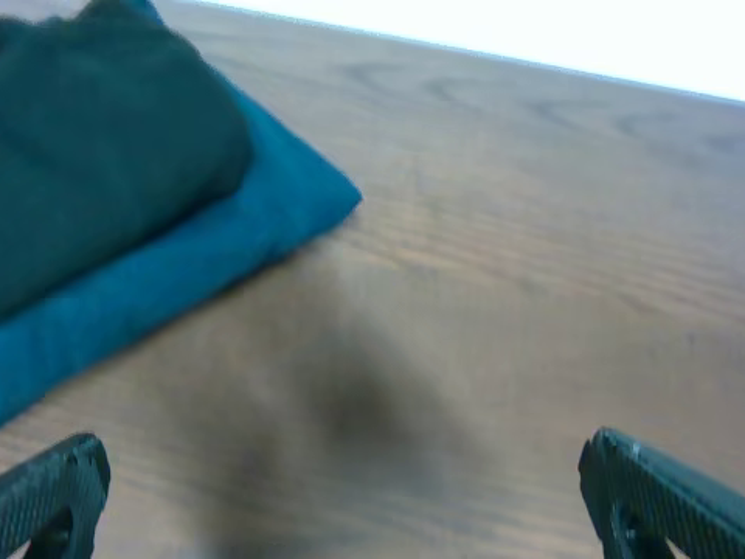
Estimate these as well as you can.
- Is the dark cloth @ (x=48, y=137) on the gripper's right or left side?
- Left.
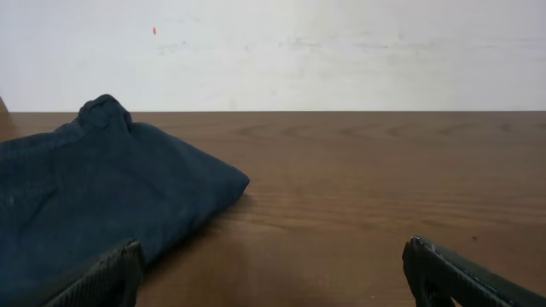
- Is the dark cloth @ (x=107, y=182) on the gripper's right or left side?
- Left.
